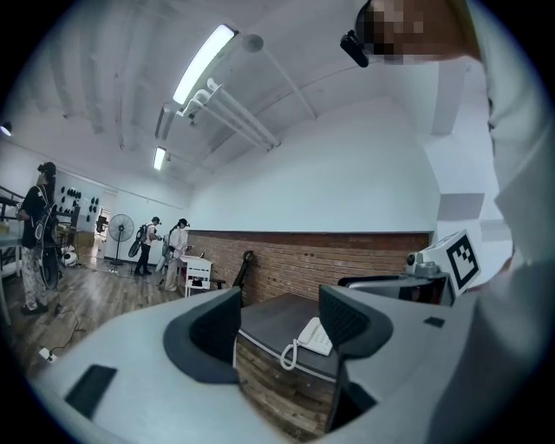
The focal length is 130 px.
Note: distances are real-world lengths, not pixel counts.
Q1. Please compute the straight-line distance between the spot at (x=342, y=145) and the spot at (x=349, y=212). Reply in plain English.
A1. Around 2.5 ft, point to point.

Q2. How do the spot at (x=311, y=330) and the spot at (x=218, y=112) compare, which is closer to the camera? Reply in plain English.
A2. Pretty sure it's the spot at (x=311, y=330).

Q3. Given 6 ft, is the spot at (x=207, y=212) nearer the camera than that? Reply YES or NO.
A3. NO

Q4. i need the depth for the spot at (x=190, y=163)
Reply in plain English.
A4. The depth is 9.4 ft.

Q5. From the camera, how far is the spot at (x=342, y=145)? Reply in plain English.
A5. The spot at (x=342, y=145) sits about 3.9 ft away.

Q6. Using depth, how far is the spot at (x=311, y=330) from the spot at (x=207, y=212)? Reply in plain English.
A6. My estimate is 10.1 ft.

Q7. From this vantage point, how far off is the spot at (x=349, y=212)? Reply in plain English.
A7. 3.4 ft from the camera.

Q8. If I'm looking through this camera, how far away is the spot at (x=260, y=152)? Reply in plain English.
A8. Approximately 6.9 ft.

